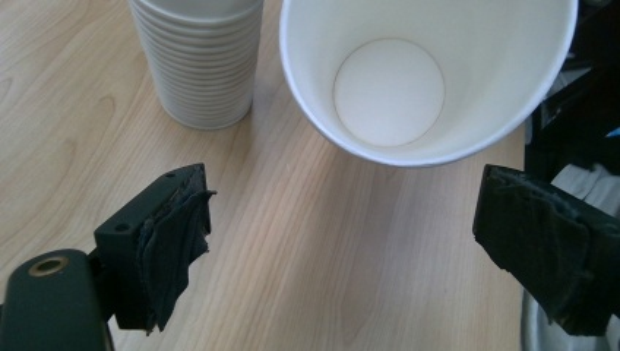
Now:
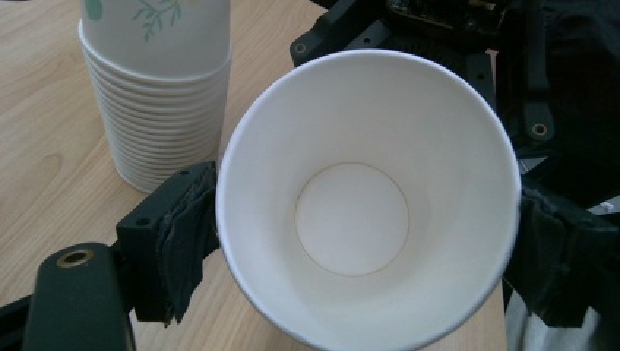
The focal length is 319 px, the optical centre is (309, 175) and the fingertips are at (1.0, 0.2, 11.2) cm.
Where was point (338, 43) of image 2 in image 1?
out of view
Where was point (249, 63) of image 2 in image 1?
out of view
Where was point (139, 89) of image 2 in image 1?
[180, 31]
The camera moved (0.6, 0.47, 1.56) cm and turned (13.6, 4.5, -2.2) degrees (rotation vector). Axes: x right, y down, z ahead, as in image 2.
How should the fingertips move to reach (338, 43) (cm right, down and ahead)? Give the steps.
Same point in image 1: out of view, so can't triangulate
Depth by eye ~ 15.1 cm
Right of the camera = (x - centre x) * depth / focal length = (338 - 309) * 15.1 / 319 = 1.4 cm
Down from the camera = (y - centre y) * depth / focal length = (43 - 175) * 15.1 / 319 = -6.2 cm
Offset = (right, down, depth) - fingertips = (1.4, -6.2, 15.1) - (1.0, 0.2, 11.2) = (0.4, -6.4, 3.9) cm
Between the fingers? no
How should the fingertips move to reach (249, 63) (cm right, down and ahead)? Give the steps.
Same point in image 1: out of view, so can't triangulate
Depth by eye ~ 33.4 cm
Right of the camera = (x - centre x) * depth / focal length = (249 - 309) * 33.4 / 319 = -6.3 cm
Down from the camera = (y - centre y) * depth / focal length = (63 - 175) * 33.4 / 319 = -11.7 cm
Offset = (right, down, depth) - fingertips = (-6.3, -11.7, 33.4) - (1.0, 0.2, 11.2) = (-7.3, -11.9, 22.2) cm
Between the fingers? no
